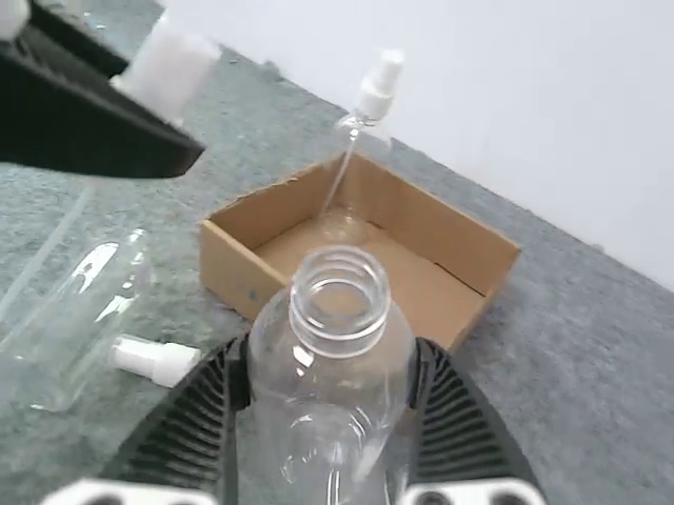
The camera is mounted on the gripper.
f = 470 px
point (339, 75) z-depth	21.4 inches
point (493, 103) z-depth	18.1 inches
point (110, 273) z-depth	12.0 inches
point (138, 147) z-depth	5.6 inches
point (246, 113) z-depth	19.7 inches
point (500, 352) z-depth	13.1 inches
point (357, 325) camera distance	4.4 inches
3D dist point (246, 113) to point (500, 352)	13.7 inches
